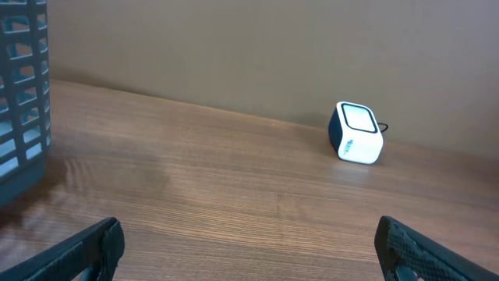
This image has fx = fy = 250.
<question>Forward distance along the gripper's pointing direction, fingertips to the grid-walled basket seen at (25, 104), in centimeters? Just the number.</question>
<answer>17.4</answer>
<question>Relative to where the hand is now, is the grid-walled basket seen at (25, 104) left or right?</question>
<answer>left</answer>
